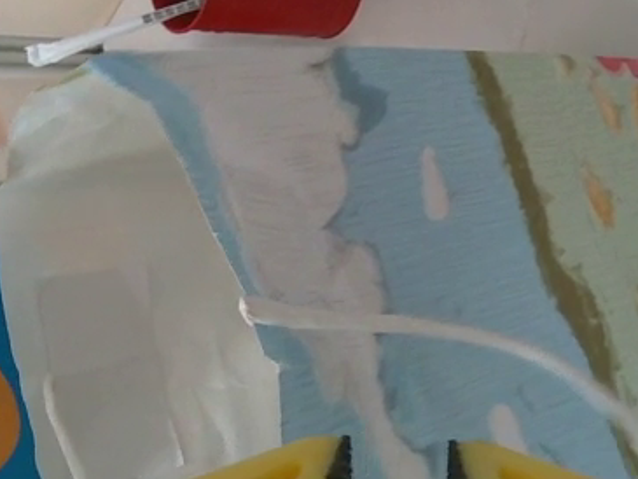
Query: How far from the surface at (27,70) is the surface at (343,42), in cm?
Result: 57.6
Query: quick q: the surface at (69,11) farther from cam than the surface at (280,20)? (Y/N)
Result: Y
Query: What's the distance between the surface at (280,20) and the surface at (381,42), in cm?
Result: 6.9
